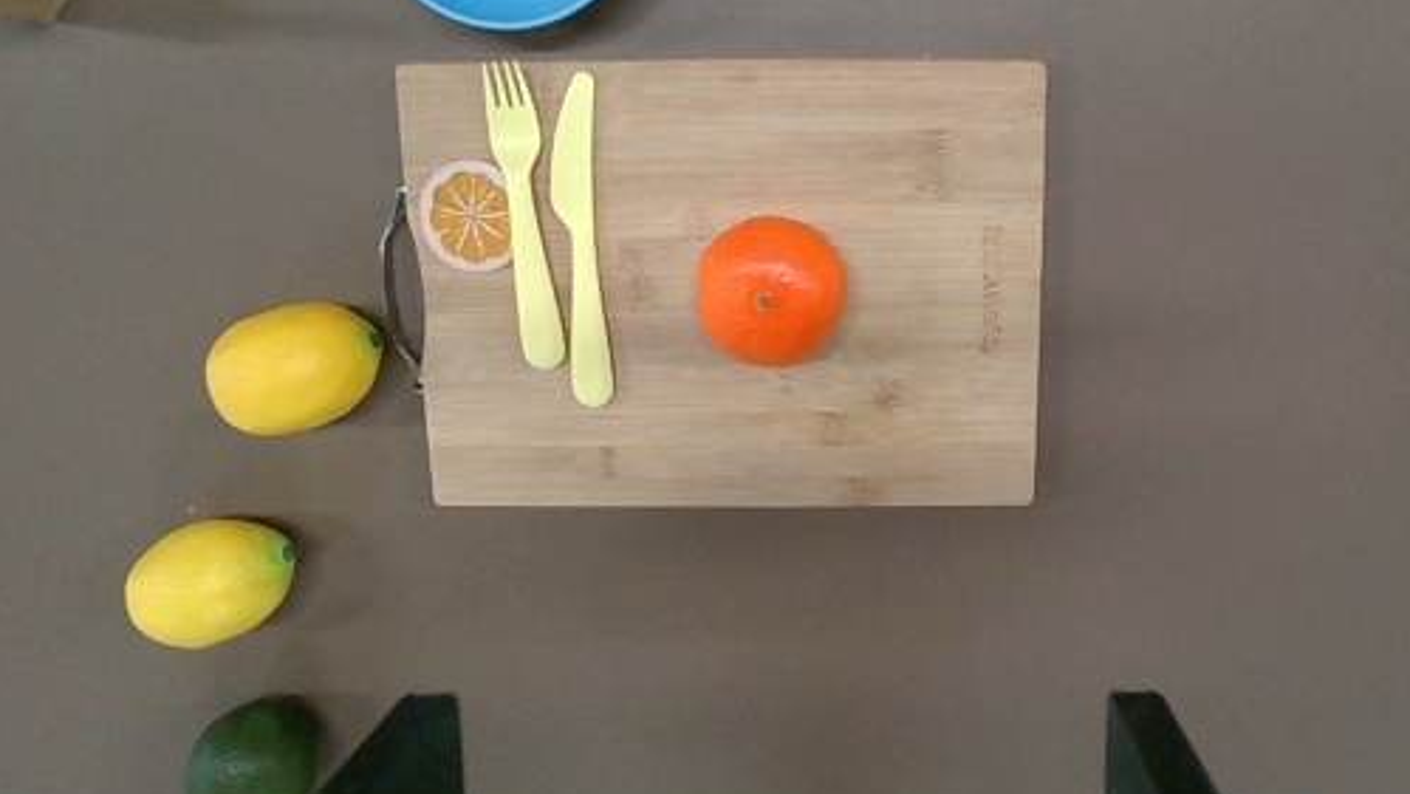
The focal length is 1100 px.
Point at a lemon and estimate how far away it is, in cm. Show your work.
Position in the image: (216, 575)
Edges: (210, 518), (210, 645)
Span in the image = 645 - 518 = 127 px
True span ~ 6.5 cm
Depth = focal length * true span / span in the image = 1100 * 6.5 / 127 = 56.3 cm
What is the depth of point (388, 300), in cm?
58.2
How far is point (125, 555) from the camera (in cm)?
61.4
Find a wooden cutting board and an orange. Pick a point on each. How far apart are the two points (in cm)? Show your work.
Wooden cutting board: pixel (908, 162), depth ~ 56.0 cm
Orange: pixel (467, 193), depth ~ 55.9 cm
Difference in the image plane ~ 22.6 cm
Depth difference = 56.0 - 55.9 = 0.1 cm
Straight-line distance = sqrt(difference in the image plane**2 + depth difference**2) = sqrt(22.6**2 + 0.1**2) = 22.6 cm
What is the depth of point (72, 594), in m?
0.619
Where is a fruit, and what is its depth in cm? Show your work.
Position in the image: (292, 368)
Edges: (281, 310), (310, 428)
Span in the image = sqrt((310 - 281)**2 + (428 - 310)**2) = 122 px
True span ~ 6.1 cm
Depth = focal length * true span / span in the image = 1100 * 6.1 / 122 = 55.0 cm
